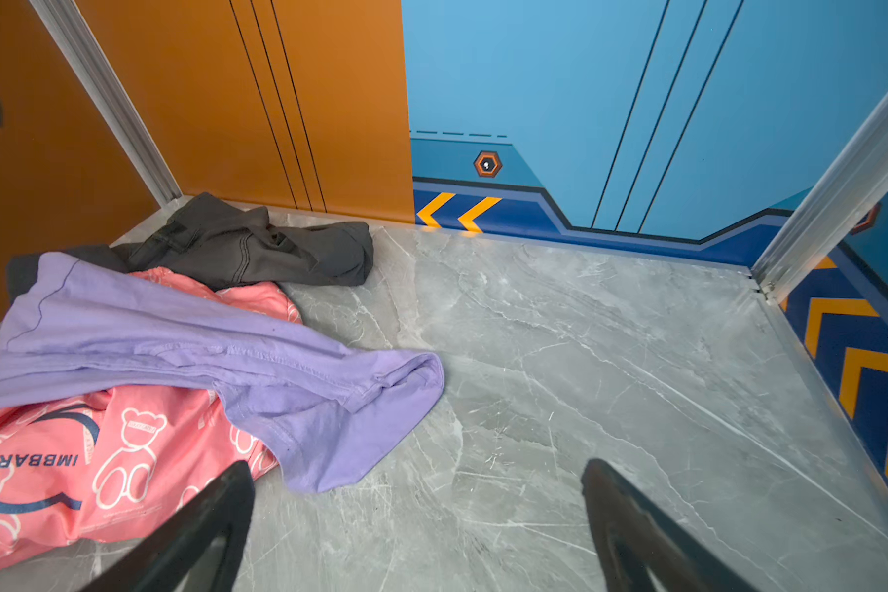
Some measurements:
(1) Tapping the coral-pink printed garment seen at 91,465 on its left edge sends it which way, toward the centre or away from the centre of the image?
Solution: Toward the centre
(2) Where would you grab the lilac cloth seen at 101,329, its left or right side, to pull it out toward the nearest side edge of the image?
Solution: Left
